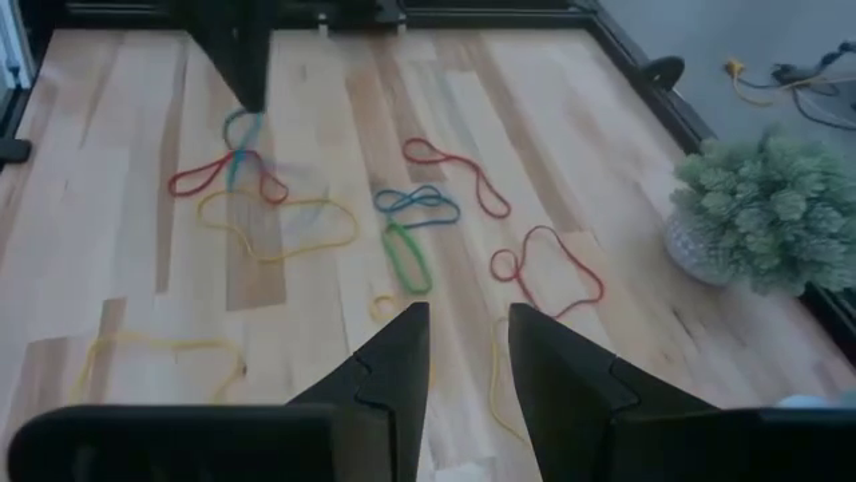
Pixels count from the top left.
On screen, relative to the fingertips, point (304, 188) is higher.
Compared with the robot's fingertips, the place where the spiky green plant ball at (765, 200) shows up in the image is higher.
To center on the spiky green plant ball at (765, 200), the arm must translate right.
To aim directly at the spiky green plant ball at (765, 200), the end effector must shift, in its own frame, down.
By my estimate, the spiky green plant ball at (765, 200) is 34 centimetres from the camera.
